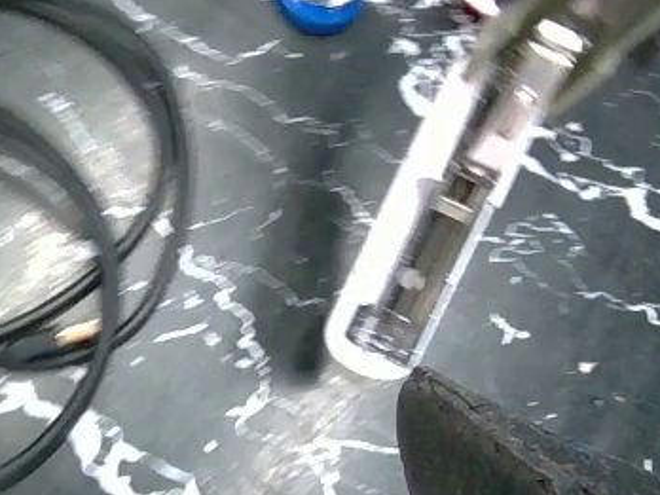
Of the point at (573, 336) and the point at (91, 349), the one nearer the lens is the point at (91, 349).
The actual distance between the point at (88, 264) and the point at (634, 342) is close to 8.5 inches.
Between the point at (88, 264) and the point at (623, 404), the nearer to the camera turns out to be the point at (88, 264).
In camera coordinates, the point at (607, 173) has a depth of 14.3 inches.
